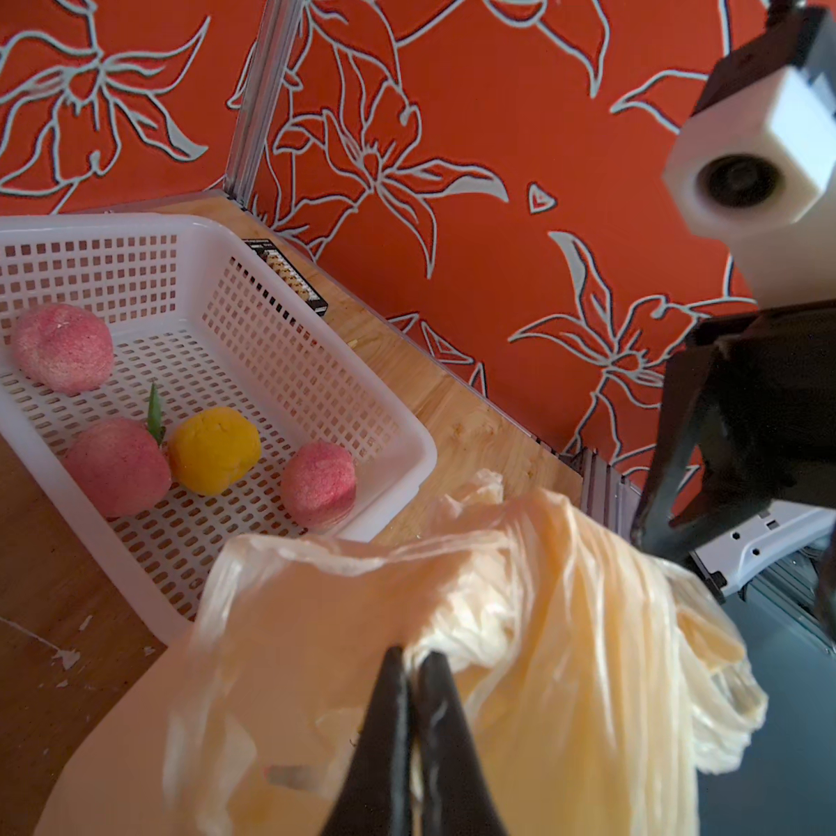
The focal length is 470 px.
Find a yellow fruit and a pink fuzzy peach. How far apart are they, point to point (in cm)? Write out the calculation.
Yellow fruit: at (214, 442), depth ≈ 36.7 cm
Pink fuzzy peach: at (60, 335), depth ≈ 36.3 cm
Offset in the image plane ≈ 14.1 cm
Depth offset = 36.7 - 36.3 = 0.4 cm
Distance = sqrt(offset in the image plane^2 + depth offset^2) = sqrt(14.1^2 + 0.4^2) = 14.1 cm
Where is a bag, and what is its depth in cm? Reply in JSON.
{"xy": [590, 642], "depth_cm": 10.4}
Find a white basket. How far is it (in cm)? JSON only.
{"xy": [214, 329], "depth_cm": 51.0}
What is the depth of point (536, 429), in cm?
82.0
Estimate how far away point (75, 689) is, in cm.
28.4
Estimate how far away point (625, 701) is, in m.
0.099
